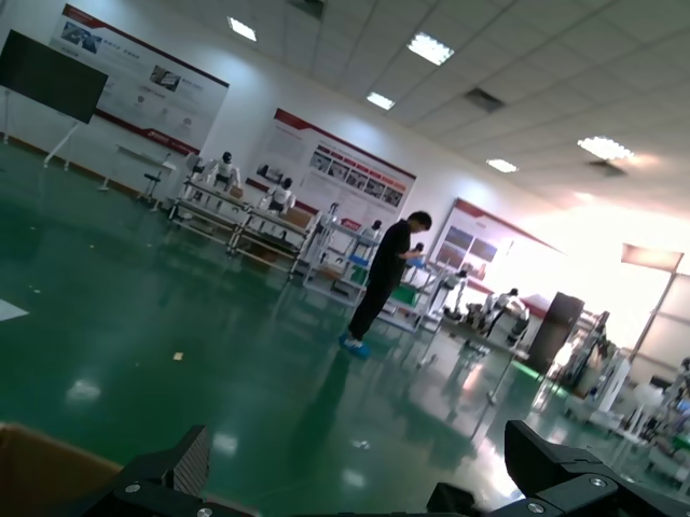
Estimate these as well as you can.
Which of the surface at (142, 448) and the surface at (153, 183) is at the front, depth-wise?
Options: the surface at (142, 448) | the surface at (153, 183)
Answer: the surface at (142, 448)
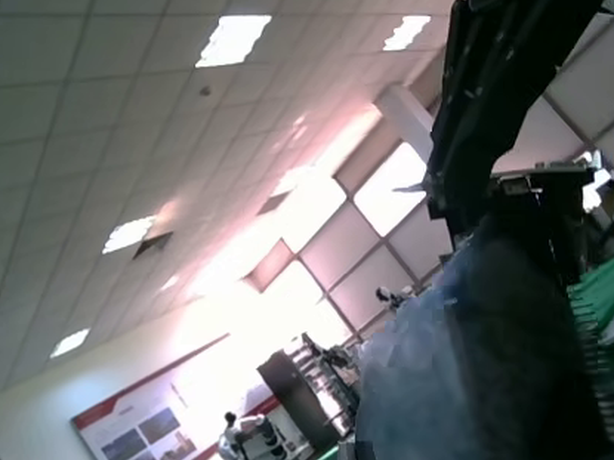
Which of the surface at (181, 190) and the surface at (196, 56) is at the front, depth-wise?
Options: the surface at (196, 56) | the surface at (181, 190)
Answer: the surface at (196, 56)
